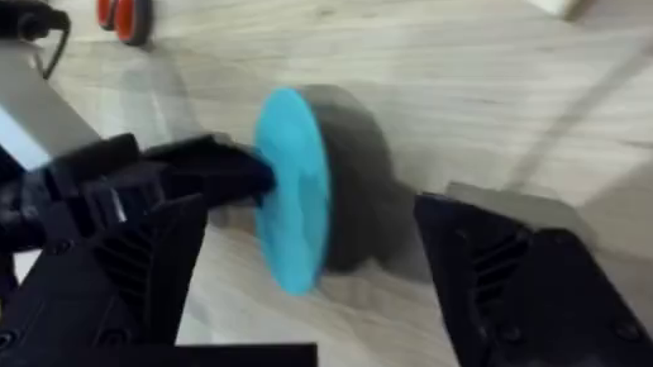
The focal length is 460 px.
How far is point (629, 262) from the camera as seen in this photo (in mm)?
181

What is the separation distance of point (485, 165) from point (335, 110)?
9.1 cm

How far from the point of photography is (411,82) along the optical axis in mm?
232

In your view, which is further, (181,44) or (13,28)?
(181,44)

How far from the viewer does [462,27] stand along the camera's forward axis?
0.695 feet

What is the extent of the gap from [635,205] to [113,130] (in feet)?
1.405

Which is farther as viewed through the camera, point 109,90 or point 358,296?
point 109,90

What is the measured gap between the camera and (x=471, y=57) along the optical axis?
8.30 inches

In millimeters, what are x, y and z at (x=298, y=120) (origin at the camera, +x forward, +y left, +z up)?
(248, 16, 34)

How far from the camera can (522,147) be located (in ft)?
0.662

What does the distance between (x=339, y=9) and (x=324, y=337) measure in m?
0.195

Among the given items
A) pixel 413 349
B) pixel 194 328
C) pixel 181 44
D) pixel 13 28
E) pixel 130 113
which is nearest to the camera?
pixel 413 349

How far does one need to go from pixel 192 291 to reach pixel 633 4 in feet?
1.132

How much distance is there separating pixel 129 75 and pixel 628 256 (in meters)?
0.396

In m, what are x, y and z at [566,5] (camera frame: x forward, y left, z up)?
(0.170, -0.087, 0.065)

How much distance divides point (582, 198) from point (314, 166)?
0.119 metres

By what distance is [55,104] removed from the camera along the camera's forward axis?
0.970 ft

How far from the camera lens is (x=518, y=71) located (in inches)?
7.83

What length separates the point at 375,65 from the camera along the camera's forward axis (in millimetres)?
244

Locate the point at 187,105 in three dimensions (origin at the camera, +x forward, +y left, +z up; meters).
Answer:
(0.360, 0.110, 0.062)

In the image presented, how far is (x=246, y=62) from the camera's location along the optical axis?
12.18 inches

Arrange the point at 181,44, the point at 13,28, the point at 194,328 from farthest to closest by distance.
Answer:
1. the point at 194,328
2. the point at 181,44
3. the point at 13,28
